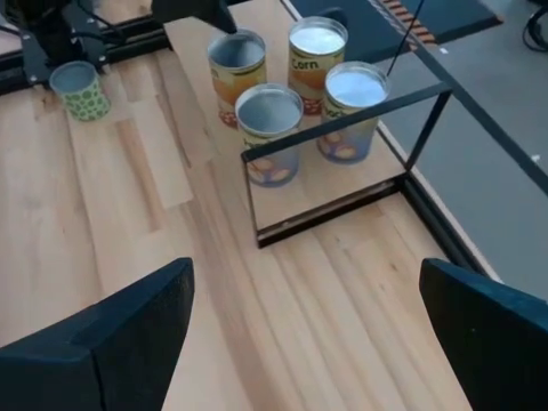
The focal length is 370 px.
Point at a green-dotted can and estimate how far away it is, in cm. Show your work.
Location: (73, 78)
Edges: (66, 64), (93, 118)
Apparent span = sqrt((93 - 66)**2 + (118 - 64)**2) = 60 px
Physical span ~ 8.2 cm
Depth = focal length * physical span / apparent span = 370 * 8.2 / 60 = 50.6 cm
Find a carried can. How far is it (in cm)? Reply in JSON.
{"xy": [357, 89], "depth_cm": 38.6}
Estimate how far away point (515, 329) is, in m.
0.071
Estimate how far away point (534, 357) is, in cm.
6.7
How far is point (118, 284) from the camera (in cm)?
43.1
